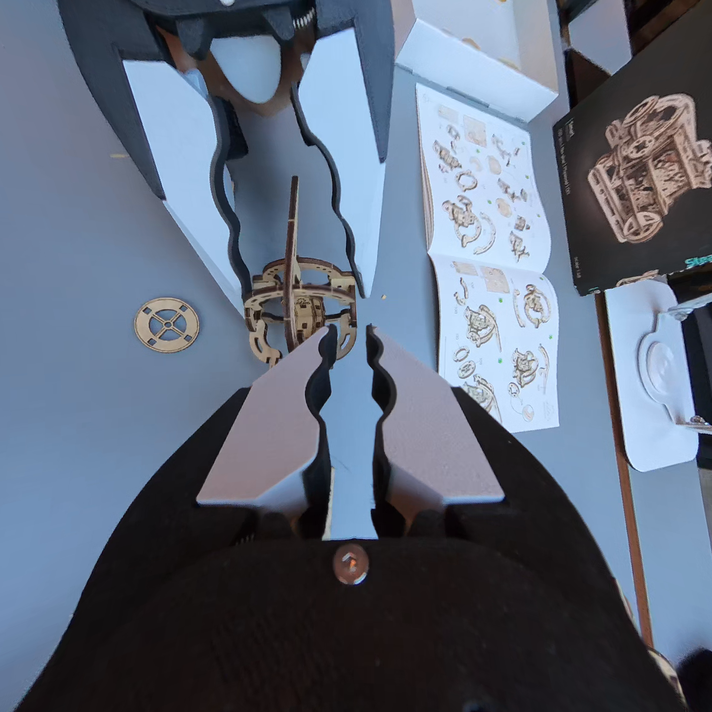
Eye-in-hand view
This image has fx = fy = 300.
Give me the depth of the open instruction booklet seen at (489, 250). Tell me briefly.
Somewhere near 26.5 centimeters.
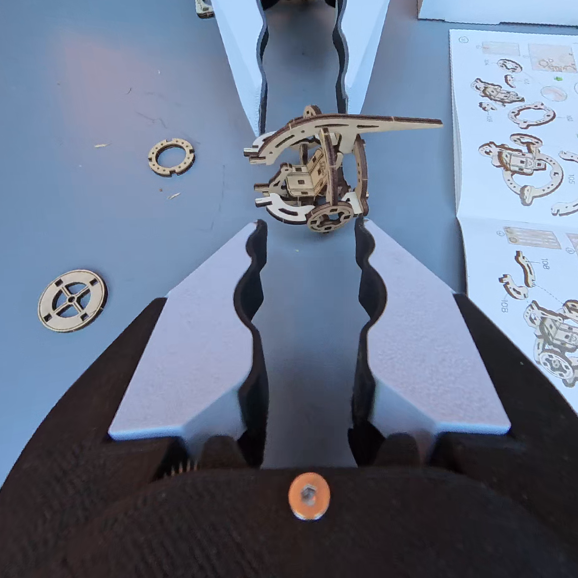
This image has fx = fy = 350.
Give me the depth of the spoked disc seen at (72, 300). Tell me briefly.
Somewhere near 17.5 centimeters.
